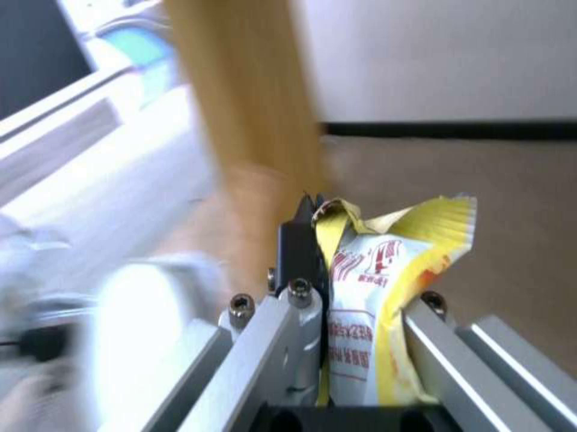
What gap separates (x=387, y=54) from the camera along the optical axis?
0.984 metres

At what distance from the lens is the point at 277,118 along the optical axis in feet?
2.440

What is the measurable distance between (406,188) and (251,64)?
551mm

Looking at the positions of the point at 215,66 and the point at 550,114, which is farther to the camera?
the point at 550,114

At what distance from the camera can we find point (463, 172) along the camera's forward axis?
87.2cm

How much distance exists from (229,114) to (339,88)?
2.136 ft

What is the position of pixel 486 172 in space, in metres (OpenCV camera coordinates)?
(0.566, -0.095, 0.839)

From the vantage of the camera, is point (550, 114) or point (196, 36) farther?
point (550, 114)

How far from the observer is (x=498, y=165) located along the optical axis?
0.841 metres

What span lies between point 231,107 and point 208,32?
0.118m

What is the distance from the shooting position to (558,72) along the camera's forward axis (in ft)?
2.400

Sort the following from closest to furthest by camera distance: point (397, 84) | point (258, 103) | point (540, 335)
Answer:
point (540, 335) < point (258, 103) < point (397, 84)

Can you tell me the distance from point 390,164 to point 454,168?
0.198 m

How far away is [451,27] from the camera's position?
83.7 centimetres

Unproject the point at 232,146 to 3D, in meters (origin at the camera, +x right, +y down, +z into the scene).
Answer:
(-0.129, -0.117, 0.654)

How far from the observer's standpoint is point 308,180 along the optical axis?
0.869 meters

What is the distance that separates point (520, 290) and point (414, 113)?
0.568 m

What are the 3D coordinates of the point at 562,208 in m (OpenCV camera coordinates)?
(0.636, -0.014, 0.680)

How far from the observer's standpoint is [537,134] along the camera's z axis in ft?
2.662

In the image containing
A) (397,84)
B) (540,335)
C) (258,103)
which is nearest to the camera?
(540,335)

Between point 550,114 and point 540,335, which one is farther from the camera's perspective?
point 550,114

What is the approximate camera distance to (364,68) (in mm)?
1056

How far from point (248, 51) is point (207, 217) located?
683 millimetres
